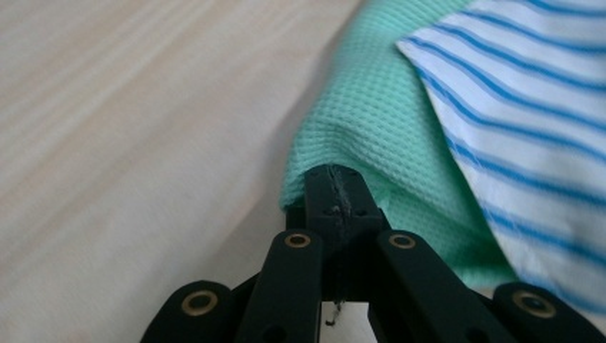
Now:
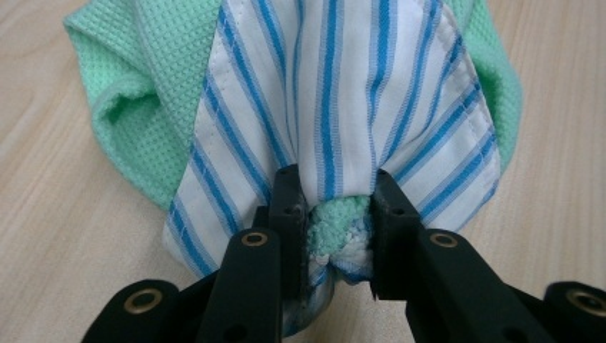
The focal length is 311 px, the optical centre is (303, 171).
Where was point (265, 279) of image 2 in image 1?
on the gripper
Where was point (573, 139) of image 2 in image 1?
out of view
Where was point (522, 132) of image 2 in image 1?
out of view
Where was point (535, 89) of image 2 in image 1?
out of view
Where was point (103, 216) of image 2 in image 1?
hidden
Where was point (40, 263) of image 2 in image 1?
hidden
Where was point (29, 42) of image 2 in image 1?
[308, 42]
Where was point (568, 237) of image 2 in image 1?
out of view
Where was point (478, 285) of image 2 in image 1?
on the gripper
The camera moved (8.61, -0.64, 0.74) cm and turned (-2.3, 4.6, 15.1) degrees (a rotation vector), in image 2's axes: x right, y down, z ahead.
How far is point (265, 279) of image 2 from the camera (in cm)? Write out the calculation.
Match in image 1: it moves with the camera, so can't triangulate
Depth by eye ~ 5.8 cm
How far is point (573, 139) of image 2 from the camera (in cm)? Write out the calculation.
Match in image 1: out of view, so can't triangulate
Depth by eye ~ 13.4 cm
